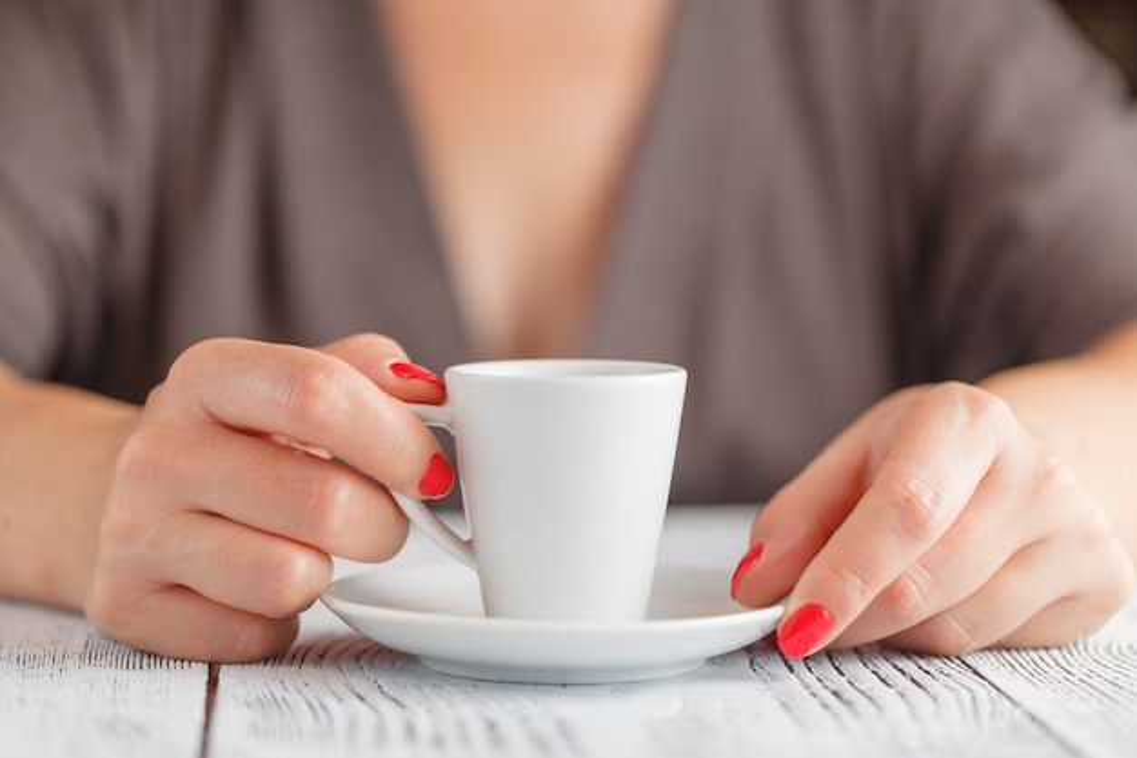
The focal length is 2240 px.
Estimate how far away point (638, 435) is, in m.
0.57
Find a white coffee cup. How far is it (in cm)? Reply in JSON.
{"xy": [560, 480], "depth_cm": 56.9}
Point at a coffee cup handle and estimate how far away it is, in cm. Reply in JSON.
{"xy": [424, 511], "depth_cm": 58.2}
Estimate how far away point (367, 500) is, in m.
0.57
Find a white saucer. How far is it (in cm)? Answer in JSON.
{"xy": [547, 648], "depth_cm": 53.7}
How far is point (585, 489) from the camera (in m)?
0.57
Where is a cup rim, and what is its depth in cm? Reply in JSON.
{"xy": [565, 369], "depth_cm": 61.6}
